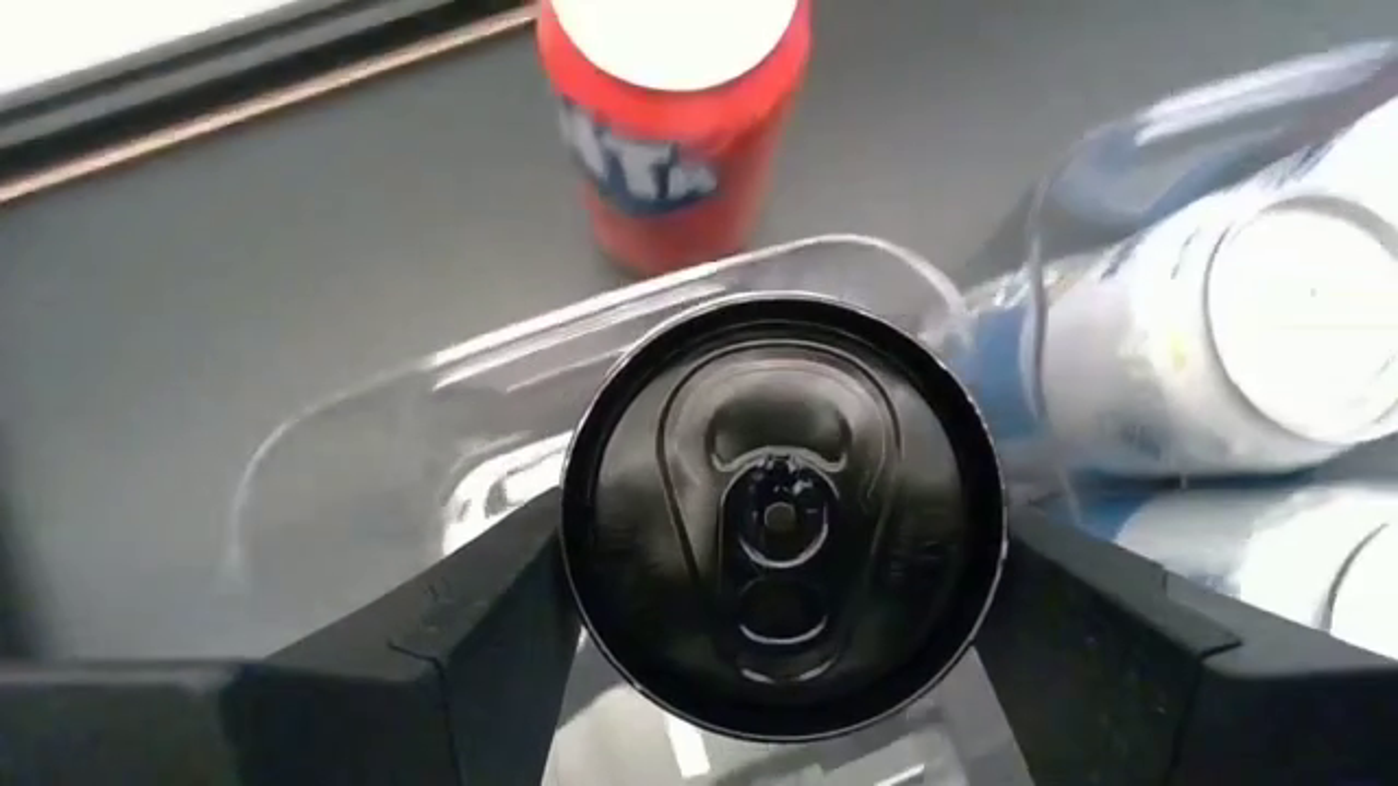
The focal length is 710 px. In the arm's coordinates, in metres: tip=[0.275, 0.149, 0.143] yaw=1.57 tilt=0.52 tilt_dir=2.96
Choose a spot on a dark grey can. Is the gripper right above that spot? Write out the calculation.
Dark grey can: pixel (785, 503)
Going straight down, the gripper lands at: (770, 522)
Offset right in the image ~ -0.002 m
Offset up in the image ~ 0.003 m
Image right, in the arm's axes = (cos(yaw), sin(yaw)) = (cos(1.57), sin(1.57)) = (0.001, 1.000)
Image up, in the arm's axes = (-sin(yaw), cos(yaw)) = (-1.000, 0.001)
Move = offset right * image right + offset up * image up = -0.002 * (0.001, 1.000) + 0.003 * (-1.000, 0.001) = (-0.003, -0.002) m
Target = tip + move = (0.275, 0.149) + (-0.003, -0.002) = (0.272, 0.147) m
Distance to move = sqrt((-0.003)**2 + (-0.002)**2) = 0.004 m
Lined up (within 0.02 m)? 0.004 < 0.02, so yes
